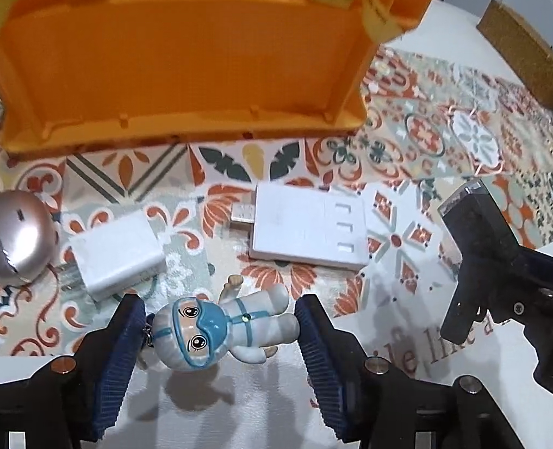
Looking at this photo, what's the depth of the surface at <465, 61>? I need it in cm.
~45.0cm
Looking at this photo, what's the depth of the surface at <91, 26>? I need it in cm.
~13.0cm
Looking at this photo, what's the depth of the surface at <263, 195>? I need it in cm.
~20.8cm
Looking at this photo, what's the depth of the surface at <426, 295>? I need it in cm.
~22.7cm
